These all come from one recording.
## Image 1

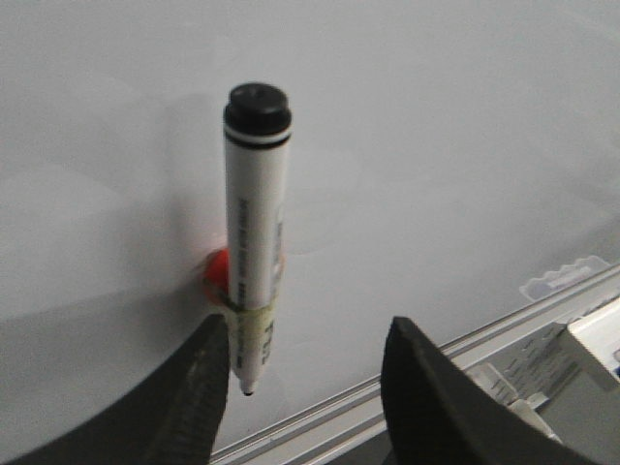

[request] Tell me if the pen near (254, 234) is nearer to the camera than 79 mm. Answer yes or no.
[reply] no
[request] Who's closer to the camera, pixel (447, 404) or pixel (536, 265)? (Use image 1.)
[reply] pixel (447, 404)
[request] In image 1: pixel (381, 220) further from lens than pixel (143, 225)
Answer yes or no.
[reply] yes
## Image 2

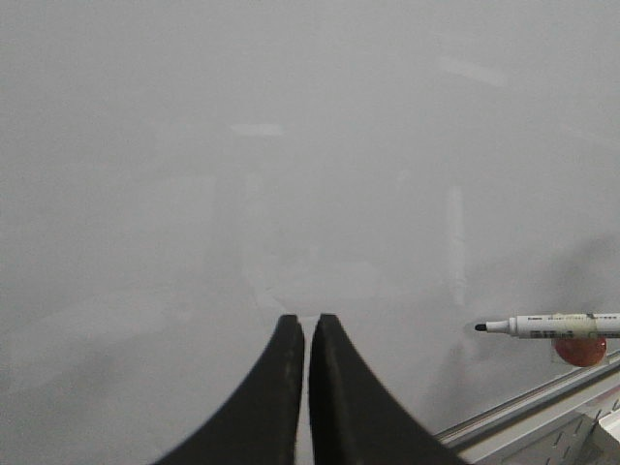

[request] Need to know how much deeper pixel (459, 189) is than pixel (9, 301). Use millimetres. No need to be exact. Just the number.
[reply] 102
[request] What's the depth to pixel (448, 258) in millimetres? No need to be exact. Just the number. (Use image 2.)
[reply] 286
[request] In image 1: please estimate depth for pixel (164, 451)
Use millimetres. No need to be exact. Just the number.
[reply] 65
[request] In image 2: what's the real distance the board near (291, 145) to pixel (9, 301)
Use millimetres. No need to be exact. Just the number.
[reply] 118
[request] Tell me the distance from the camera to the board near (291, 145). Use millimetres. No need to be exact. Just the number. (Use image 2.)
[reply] 200
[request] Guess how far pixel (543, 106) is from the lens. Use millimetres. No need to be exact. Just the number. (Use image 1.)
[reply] 214
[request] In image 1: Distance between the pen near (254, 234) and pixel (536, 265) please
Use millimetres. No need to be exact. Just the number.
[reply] 288
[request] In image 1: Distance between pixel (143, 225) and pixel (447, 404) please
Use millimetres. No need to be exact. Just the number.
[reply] 93
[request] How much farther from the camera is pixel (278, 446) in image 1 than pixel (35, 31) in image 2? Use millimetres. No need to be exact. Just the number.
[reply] 172
